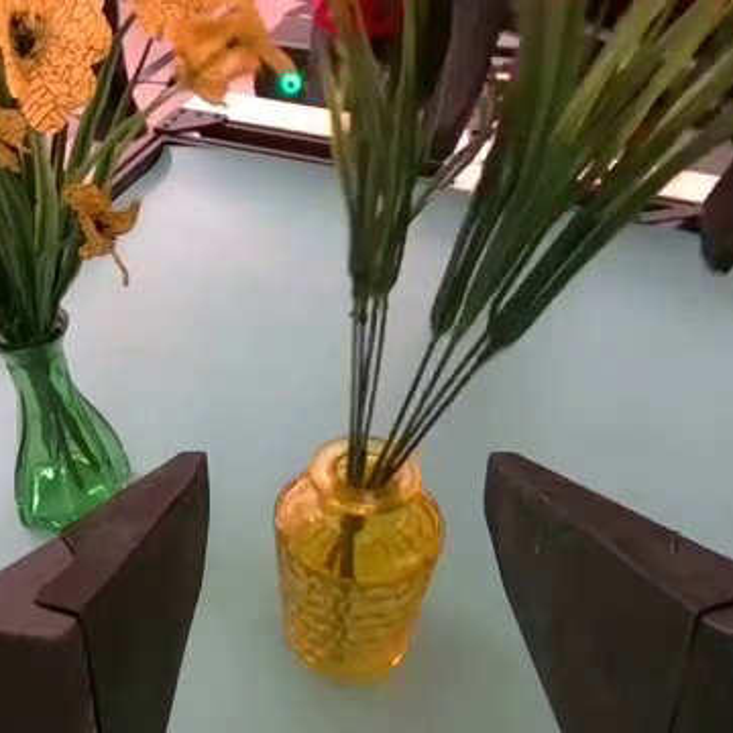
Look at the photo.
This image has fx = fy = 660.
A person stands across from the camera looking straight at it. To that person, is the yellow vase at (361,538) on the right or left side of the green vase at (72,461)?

Left.

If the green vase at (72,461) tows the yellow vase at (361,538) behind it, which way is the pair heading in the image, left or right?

Left.

